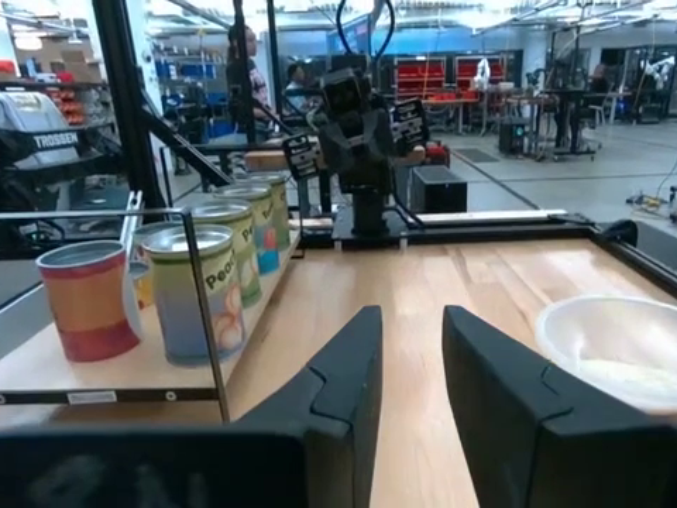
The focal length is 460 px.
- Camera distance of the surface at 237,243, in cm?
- ~45 cm.
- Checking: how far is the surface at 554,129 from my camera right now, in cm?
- ~519 cm.
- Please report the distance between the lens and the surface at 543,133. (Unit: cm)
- ~521 cm.
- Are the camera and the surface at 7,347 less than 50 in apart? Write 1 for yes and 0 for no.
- 0
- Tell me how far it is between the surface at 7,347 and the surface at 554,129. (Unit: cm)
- ~536 cm.
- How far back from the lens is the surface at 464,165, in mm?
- ~4795 mm.
